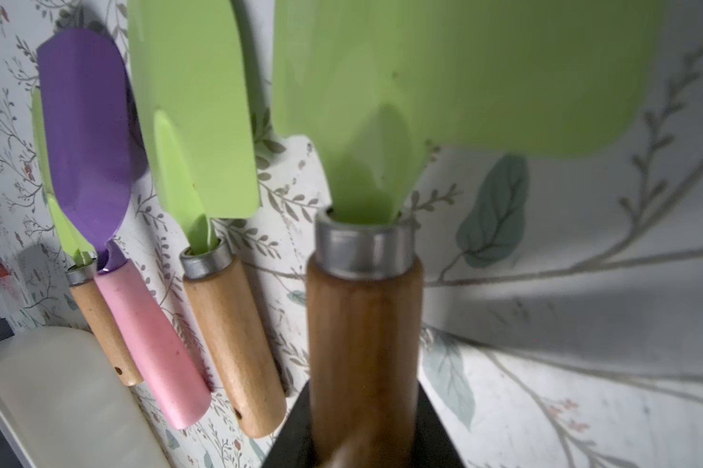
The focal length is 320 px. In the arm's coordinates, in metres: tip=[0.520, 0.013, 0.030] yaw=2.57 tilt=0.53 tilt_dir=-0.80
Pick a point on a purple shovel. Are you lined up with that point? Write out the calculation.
Purple shovel: at (82, 67)
Going straight down, the gripper lands at: (395, 354)
Offset right in the picture ≈ -0.138 m
Offset up in the picture ≈ 0.089 m
Picture right, in the arm's axes = (cos(yaw), sin(yaw)) = (cos(2.57), sin(2.57)) = (-0.841, 0.541)
Picture up, in the arm's axes = (-sin(yaw), cos(yaw)) = (-0.541, -0.841)
Move = offset right * picture right + offset up * picture up = -0.138 * (-0.841, 0.541) + 0.089 * (-0.541, -0.841) = (0.068, -0.150) m
Goal = tip + move = (0.520, 0.013) + (0.068, -0.150) = (0.588, -0.137) m
Distance to move = sqrt(0.068^2 + (-0.150)^2) = 0.165 m
Lined up (within 0.02 m)? 0.165 >= 0.02, so no
